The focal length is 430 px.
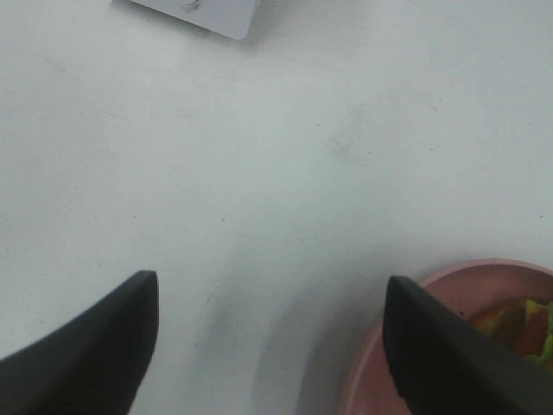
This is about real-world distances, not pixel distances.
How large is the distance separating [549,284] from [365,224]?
0.103m

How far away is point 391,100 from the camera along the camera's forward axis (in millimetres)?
291

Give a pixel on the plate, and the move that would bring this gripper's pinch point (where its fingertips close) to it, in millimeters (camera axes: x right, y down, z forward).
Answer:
[373, 386], offset (48, 66, 97)

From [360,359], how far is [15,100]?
0.735ft

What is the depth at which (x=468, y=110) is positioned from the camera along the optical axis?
0.995 ft

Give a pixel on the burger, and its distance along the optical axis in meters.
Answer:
(528, 322), 0.212 meters

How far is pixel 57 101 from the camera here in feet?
0.788

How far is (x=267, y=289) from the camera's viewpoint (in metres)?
0.232

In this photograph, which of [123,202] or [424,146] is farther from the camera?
[424,146]

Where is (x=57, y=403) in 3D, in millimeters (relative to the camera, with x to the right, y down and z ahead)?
(-31, 30, 61)

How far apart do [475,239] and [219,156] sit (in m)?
0.166

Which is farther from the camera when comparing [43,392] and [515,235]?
[515,235]

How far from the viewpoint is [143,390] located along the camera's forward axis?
204 millimetres

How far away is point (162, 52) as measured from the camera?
267 millimetres

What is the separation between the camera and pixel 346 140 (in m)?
0.273

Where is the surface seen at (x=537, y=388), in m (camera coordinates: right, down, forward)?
(0.042, 0.032, 0.071)

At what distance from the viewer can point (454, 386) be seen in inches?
3.36

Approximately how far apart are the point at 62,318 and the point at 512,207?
272mm

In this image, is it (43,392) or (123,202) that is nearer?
(43,392)
